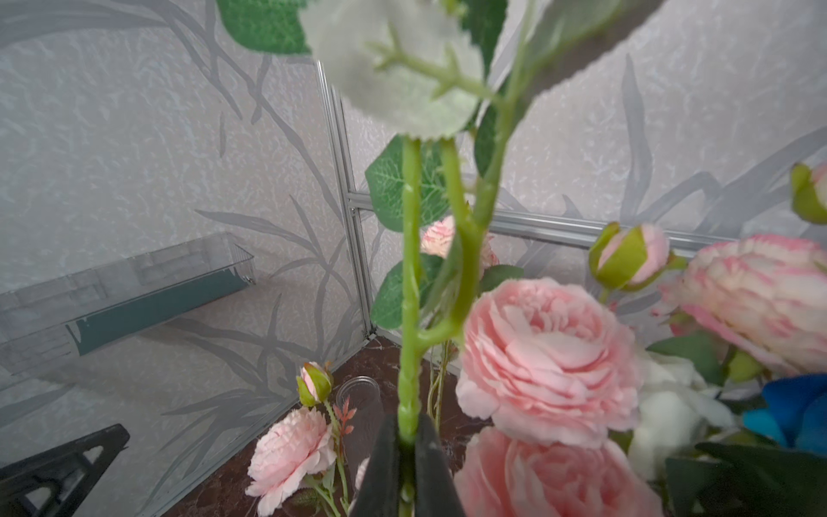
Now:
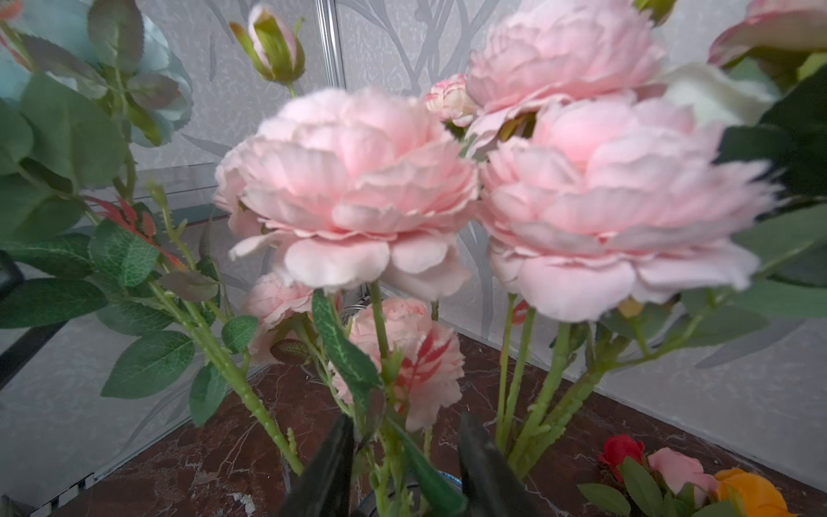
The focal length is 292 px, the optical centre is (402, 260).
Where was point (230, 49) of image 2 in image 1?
[238, 125]
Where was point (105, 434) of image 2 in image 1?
[128, 494]
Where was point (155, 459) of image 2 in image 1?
out of view
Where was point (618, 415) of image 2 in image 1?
hidden
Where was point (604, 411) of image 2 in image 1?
hidden
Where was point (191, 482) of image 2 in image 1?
out of view
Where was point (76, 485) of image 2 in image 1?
out of view
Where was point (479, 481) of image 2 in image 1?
on the gripper
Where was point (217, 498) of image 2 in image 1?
out of view
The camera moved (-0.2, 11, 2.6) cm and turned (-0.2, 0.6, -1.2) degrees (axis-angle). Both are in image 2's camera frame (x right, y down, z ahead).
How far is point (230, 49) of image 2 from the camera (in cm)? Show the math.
Match in image 1: (238, 125)
Lens distortion: small, but non-square pixels can throw off triangulation
Depth ≈ 53.9 cm
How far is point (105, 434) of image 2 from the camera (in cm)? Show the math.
Match in image 1: (128, 494)
Lens distortion: small, but non-square pixels can throw off triangulation
Depth ≈ 52.1 cm
